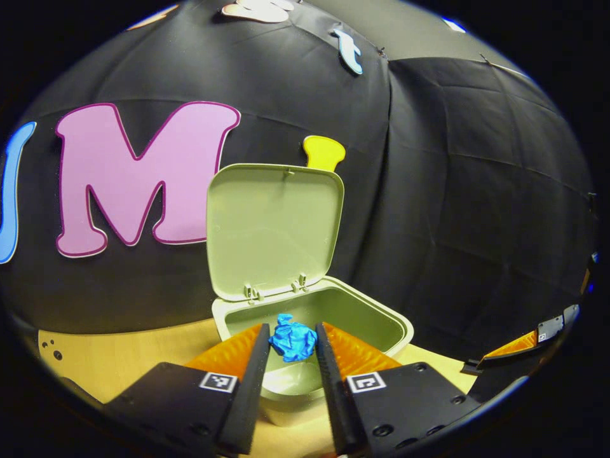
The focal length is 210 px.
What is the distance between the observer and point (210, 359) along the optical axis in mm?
73

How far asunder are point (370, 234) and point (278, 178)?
699 mm

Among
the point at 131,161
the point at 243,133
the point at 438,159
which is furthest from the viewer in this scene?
the point at 438,159

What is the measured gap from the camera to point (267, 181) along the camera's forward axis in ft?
0.780

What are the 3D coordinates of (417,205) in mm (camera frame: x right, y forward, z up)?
(460, 737, 112)

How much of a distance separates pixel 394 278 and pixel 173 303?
2.655 feet

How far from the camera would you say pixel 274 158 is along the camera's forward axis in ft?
1.436

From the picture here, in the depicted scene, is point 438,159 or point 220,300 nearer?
point 220,300

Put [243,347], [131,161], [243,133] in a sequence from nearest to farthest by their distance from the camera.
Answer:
[243,347] → [131,161] → [243,133]

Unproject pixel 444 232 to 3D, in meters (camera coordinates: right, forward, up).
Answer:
(0.552, 0.666, -0.011)

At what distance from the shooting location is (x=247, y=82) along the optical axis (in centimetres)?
31.6

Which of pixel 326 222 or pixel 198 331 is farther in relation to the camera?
pixel 198 331

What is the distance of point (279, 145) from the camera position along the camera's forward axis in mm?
434

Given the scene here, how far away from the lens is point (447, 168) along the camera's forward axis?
2.114 ft

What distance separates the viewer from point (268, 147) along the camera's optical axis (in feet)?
1.370

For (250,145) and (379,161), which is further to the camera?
(379,161)

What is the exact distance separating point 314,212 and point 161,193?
0.892ft

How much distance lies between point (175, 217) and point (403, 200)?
0.798m

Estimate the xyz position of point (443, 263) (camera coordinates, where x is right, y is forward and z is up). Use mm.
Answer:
(555, 660, -149)

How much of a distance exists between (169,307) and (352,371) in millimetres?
462

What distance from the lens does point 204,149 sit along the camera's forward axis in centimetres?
32.1

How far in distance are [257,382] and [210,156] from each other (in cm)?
39.2

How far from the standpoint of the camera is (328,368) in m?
0.074
